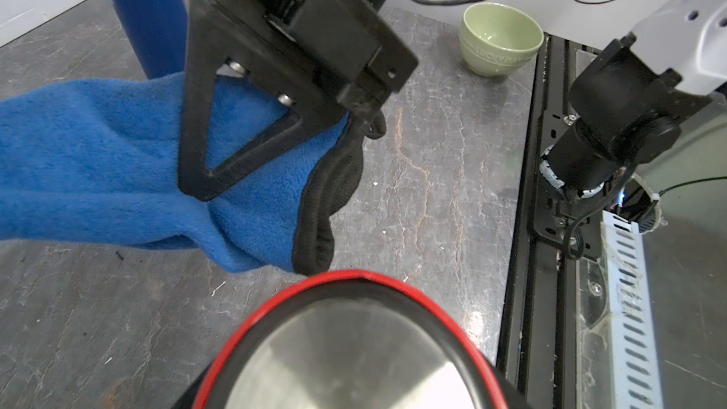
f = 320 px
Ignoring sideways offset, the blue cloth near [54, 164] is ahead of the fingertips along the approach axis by 0.04 m.
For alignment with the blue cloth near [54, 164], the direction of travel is left.
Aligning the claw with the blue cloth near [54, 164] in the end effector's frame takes 0.10 m left and 0.04 m up.
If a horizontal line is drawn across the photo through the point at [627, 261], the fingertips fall below it.
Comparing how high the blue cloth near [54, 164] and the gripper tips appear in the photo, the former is higher.
